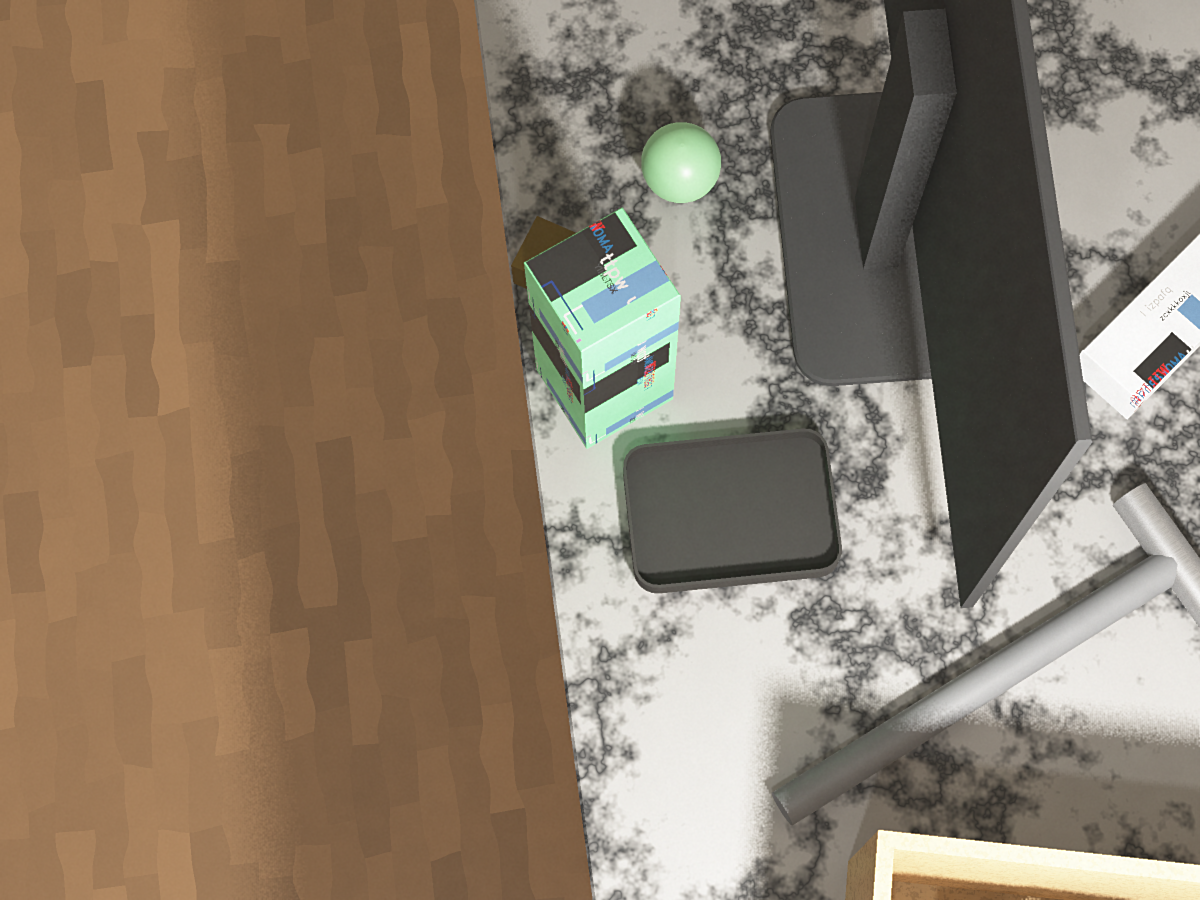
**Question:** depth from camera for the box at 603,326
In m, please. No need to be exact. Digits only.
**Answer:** 1.3

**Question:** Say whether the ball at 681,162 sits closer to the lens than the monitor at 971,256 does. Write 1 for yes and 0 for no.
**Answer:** 0

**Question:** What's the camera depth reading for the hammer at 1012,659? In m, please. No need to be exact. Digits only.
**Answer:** 1.4

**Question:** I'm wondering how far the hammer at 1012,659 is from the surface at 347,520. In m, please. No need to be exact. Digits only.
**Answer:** 1.0

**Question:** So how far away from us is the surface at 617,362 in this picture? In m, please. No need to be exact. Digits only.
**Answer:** 1.3

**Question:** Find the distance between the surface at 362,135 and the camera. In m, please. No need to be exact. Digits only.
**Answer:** 2.4

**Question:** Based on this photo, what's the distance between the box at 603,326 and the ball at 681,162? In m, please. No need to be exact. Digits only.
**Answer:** 0.2

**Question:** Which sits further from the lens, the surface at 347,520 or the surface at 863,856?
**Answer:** surface at 347,520

